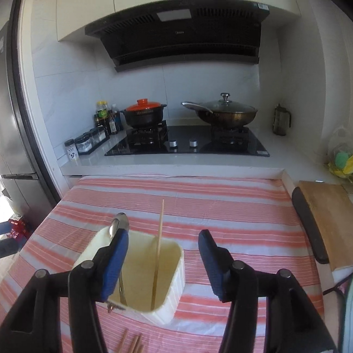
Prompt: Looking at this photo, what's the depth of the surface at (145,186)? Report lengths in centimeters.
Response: 59.7 cm

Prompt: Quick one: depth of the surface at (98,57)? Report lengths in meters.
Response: 0.894 m

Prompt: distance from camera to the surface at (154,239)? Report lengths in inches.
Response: 10.3 in

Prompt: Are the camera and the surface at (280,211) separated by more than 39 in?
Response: no

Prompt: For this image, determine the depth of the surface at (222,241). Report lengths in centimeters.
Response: 37.3 cm

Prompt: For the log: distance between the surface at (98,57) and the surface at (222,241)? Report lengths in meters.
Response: 1.336 m

